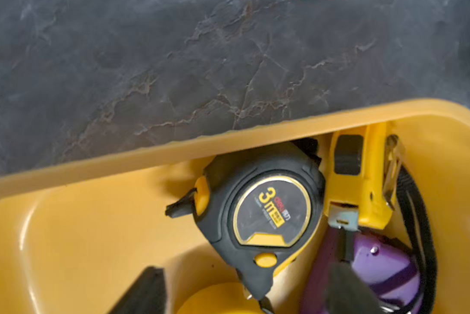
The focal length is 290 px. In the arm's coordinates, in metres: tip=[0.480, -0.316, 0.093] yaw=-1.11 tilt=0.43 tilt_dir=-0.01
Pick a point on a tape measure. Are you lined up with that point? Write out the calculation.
Tape measure: pixel (254, 199)
Where the gripper would land: (223, 231)
Error right in the image ~ 0.014 m
Error up in the image ~ 0.014 m
Image right, in the arm's axes = (cos(yaw), sin(yaw)) = (cos(-1.11), sin(-1.11)) = (0.445, -0.896)
Image up, in the arm's axes = (-sin(yaw), cos(yaw)) = (0.896, 0.445)
Move = error right * image right + error up * image up = 0.014 * (0.445, -0.896) + 0.014 * (0.896, 0.445) = (0.019, -0.006) m
Goal = tip + move = (0.480, -0.316) + (0.019, -0.006) = (0.499, -0.322) m
Distance to move = sqrt(0.019**2 + (-0.006)**2) = 0.01992 m
Lined up (within 0.02 m)? 0.01992 < 0.02, so yes
